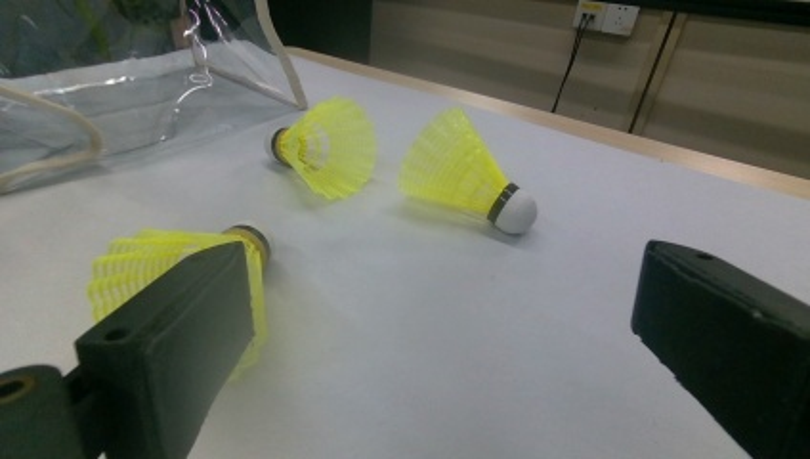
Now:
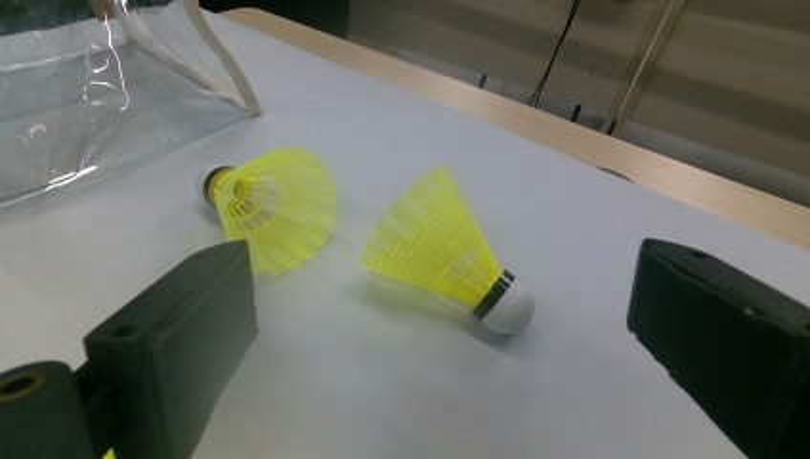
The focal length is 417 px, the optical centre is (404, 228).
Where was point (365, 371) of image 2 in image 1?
[404, 256]
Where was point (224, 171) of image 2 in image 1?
[286, 129]
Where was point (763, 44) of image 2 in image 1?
[755, 75]
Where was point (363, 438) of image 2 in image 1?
[405, 292]
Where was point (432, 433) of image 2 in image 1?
[458, 290]
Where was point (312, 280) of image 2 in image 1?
[358, 204]
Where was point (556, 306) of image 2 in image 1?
[556, 222]
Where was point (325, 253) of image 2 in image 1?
[367, 190]
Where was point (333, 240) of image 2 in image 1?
[372, 182]
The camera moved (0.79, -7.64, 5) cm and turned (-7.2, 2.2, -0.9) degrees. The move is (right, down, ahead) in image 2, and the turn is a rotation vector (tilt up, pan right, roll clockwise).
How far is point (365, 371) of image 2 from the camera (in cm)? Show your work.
In image 1: (404, 256)
Lens distortion: small
With the camera's turn undone = (404, 256) rotated by (7.2, -2.2, 0.9) degrees = (388, 203)
Shift in y = 203 - 371 = -168 px
Pixels from centre = 203 - 228 = -25 px
Depth = (focal length × move down - pixels from centre × move ahead) / shift = (417 × (-7.64) - (-25) × 5) / (-168) = (-3185.88 - (-125)) / (-168) = -3060.88 / (-168) = 18.2 cm
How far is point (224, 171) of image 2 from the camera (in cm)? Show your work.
In image 1: (286, 129)
Lens distortion: small
With the camera's turn undone = (286, 129) rotated by (7.2, -2.2, 0.9) degrees = (265, 68)
Shift in y = 68 - 171 = -103 px
Pixels from centre = 68 - 228 = -160 px
Depth = (focal length × move down - pixels from centre × move ahead) / shift = (417 × (-7.64) - (-160) × 5) / (-103) = (-3185.88 - (-800)) / (-103) = -2385.88 / (-103) = 23.2 cm
